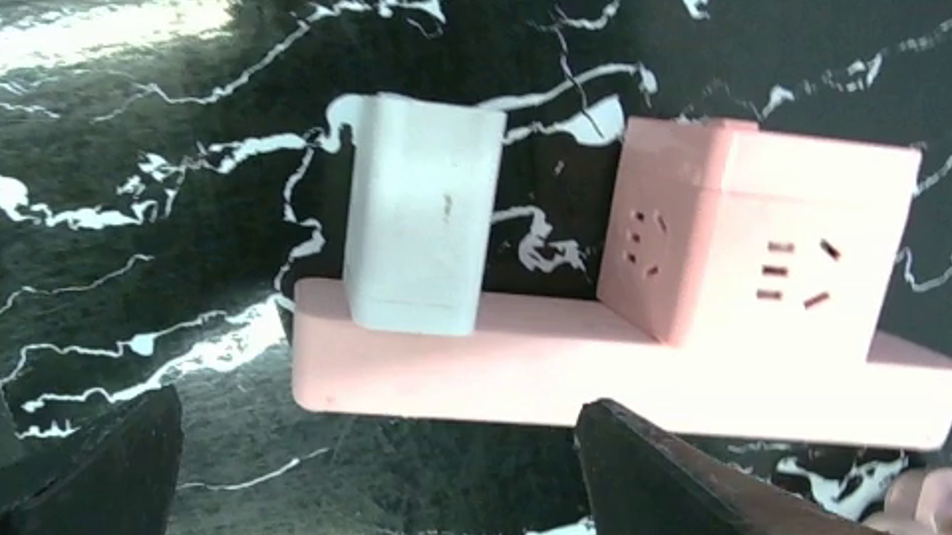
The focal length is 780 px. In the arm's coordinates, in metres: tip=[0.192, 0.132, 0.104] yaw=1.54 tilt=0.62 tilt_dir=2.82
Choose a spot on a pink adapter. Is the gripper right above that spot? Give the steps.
Pink adapter: at (752, 245)
Spot straight below the gripper: (346, 335)
Offset right in the picture ≈ 0.102 m
Offset up in the picture ≈ 0.024 m
Picture right, in the arm's axes = (cos(yaw), sin(yaw)) = (cos(1.54), sin(1.54)) = (0.031, 1.000)
Picture up, in the arm's axes = (-sin(yaw), cos(yaw)) = (-1.000, 0.031)
Move = offset right · picture right + offset up · picture up = 0.102 · (0.031, 1.000) + 0.024 · (-1.000, 0.031) = (-0.021, 0.103) m
New position = tip + move = (0.192, 0.132) + (-0.021, 0.103) = (0.171, 0.235) m
Length of the move = √((-0.021)² + 0.103²) = 0.105 m
Lined up (within 0.02 m)? 0.105 ≥ 0.02, so no
